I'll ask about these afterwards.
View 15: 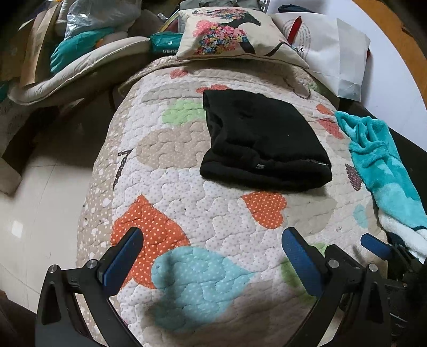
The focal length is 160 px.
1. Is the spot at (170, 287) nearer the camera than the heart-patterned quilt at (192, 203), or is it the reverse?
spot at (170, 287)
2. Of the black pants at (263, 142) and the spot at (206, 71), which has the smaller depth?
black pants at (263, 142)
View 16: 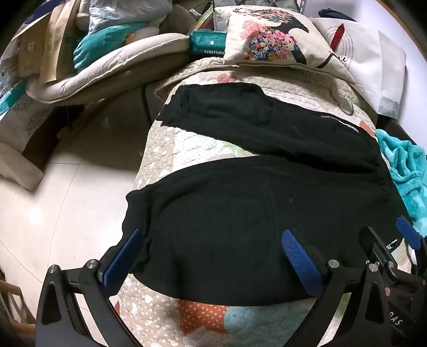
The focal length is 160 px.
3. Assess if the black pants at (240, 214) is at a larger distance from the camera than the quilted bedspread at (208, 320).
yes
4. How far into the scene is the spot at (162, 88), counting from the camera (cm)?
36.9
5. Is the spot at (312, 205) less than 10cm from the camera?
no
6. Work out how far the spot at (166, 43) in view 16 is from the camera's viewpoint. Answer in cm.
28.9
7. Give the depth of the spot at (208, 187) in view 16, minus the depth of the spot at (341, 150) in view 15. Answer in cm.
-12.1
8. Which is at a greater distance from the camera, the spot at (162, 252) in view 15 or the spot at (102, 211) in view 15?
spot at (102, 211) in view 15
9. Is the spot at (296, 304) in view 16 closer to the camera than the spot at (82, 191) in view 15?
yes
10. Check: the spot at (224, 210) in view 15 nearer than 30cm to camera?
yes
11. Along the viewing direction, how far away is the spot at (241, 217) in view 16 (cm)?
17.0
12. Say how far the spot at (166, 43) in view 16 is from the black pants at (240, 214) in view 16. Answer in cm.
41.5
